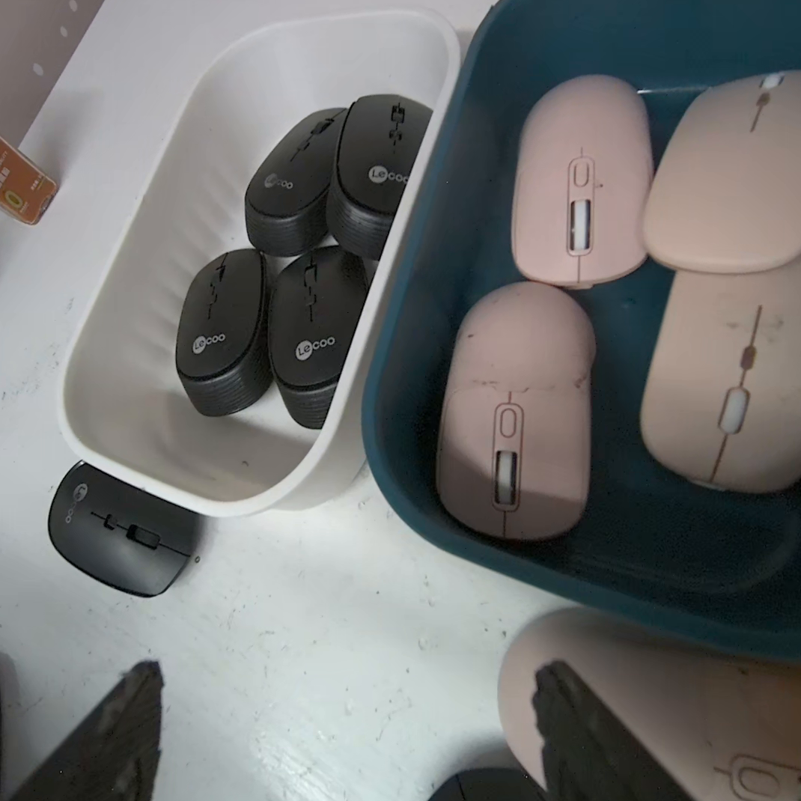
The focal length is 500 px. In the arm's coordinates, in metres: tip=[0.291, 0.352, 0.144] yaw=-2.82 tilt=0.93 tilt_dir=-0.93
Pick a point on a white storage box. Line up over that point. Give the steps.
White storage box: pixel (245, 463)
Where the gripper would land: (473, 656)
Gap right in the image ≈ -0.113 m
Gap up in the image ≈ 0.085 m
Image right, in the arm's axes = (cos(yaw), sin(yaw)) = (cos(-2.82), sin(-2.82)) = (-0.949, -0.316)
Image up, in the arm's axes = (-sin(yaw), cos(yaw)) = (0.316, -0.949)
Move = gap right × image right + gap up × image up = -0.113 × (-0.949, -0.316) + 0.085 × (0.316, -0.949) = (0.134, -0.045) m
Goal = tip + move = (0.291, 0.352) + (0.134, -0.045) = (0.425, 0.307) m
Length of the move = √(0.134² + (-0.045)²) = 0.141 m
Lined up before the move (within 0.02 m)? 0.141 ≥ 0.02, so no
